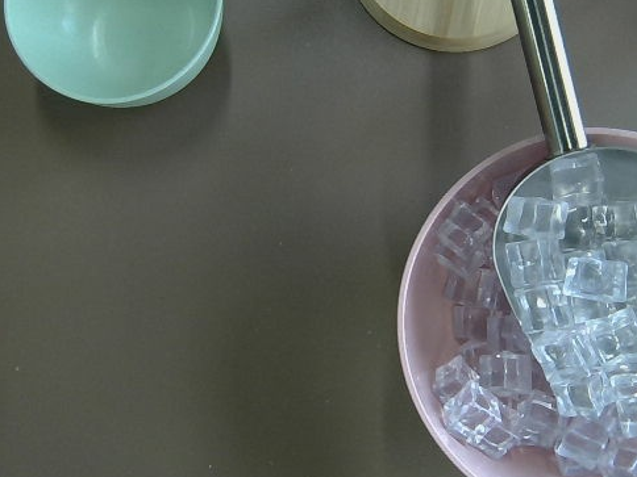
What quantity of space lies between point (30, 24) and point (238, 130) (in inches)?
5.61

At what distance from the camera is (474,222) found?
33.7cm

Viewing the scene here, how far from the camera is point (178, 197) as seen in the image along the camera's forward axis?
0.416 meters

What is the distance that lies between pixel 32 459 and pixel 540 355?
0.331 metres

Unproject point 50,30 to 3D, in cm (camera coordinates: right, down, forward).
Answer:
(-17.2, -13.3, 39.4)

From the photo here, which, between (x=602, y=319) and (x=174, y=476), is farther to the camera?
(x=174, y=476)

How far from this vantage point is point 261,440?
1.308 ft

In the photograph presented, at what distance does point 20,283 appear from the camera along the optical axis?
0.418 meters

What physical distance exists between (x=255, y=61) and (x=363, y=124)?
0.087 meters

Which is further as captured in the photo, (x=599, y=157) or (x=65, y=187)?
(x=65, y=187)

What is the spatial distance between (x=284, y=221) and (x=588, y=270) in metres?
0.193

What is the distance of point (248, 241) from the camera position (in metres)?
0.411

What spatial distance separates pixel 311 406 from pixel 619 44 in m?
0.321

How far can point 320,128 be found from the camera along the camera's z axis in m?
0.414

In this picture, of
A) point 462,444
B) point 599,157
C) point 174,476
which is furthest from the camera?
point 174,476

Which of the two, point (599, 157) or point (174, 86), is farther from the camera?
point (174, 86)

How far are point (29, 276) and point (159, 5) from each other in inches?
8.05

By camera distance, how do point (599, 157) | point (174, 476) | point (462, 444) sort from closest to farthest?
point (599, 157) → point (462, 444) → point (174, 476)

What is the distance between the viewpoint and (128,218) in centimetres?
41.7

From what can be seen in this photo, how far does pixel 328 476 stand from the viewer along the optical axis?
39.4 centimetres

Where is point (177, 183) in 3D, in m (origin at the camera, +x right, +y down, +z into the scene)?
(-0.096, -0.038, 0.418)

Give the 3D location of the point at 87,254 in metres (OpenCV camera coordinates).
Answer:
(-0.157, 0.011, 0.417)

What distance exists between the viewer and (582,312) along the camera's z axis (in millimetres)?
307
